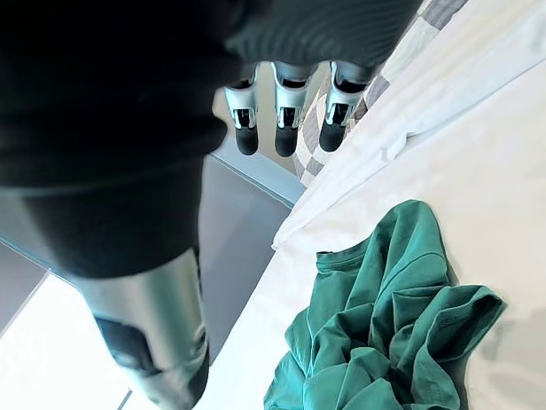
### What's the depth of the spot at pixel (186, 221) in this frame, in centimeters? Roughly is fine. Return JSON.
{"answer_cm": 6}

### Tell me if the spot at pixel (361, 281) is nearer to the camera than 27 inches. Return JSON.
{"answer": true}

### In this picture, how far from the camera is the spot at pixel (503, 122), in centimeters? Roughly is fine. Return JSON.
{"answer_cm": 28}

